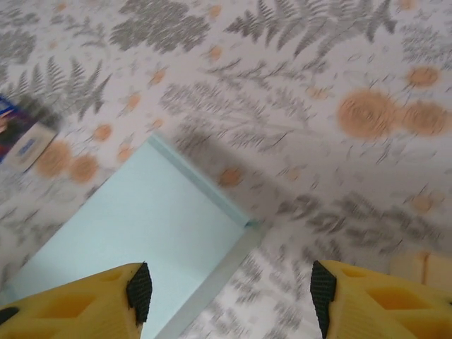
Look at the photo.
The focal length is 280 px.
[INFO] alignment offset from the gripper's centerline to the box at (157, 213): left by 4.6 centimetres and down by 3.0 centimetres
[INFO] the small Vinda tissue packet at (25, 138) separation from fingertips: 25.9 centimetres
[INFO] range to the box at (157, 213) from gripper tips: 9.8 centimetres
